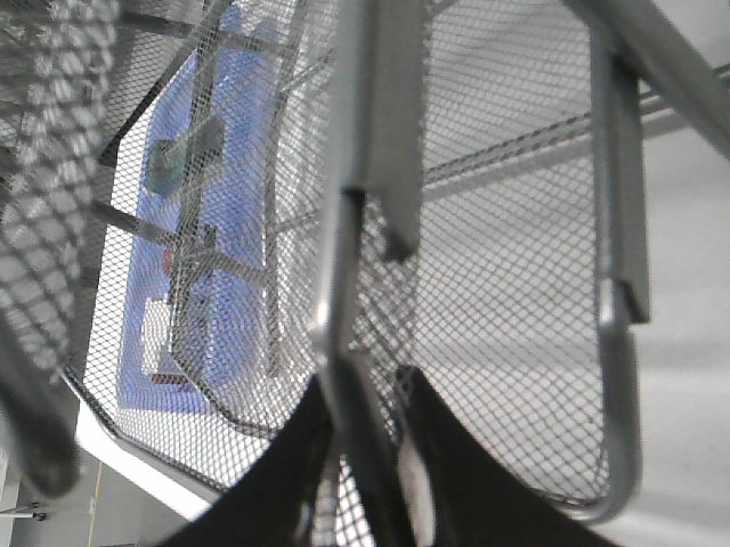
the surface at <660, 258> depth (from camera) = 17.6 cm
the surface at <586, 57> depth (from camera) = 20.3 cm
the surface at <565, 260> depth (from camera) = 19.7 cm
